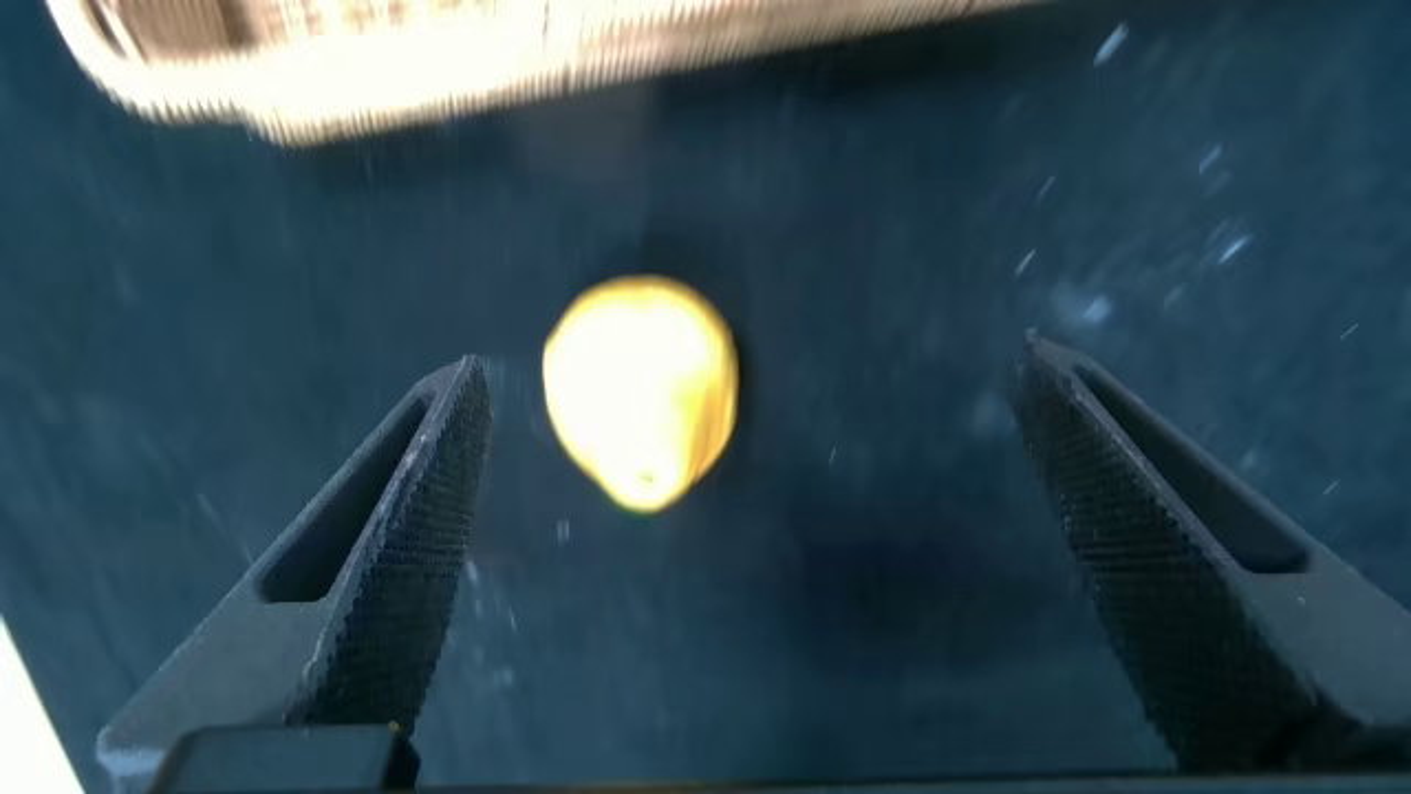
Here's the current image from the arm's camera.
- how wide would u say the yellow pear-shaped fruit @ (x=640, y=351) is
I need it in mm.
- 70 millimetres
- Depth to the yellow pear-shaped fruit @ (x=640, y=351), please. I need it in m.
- 0.220 metres
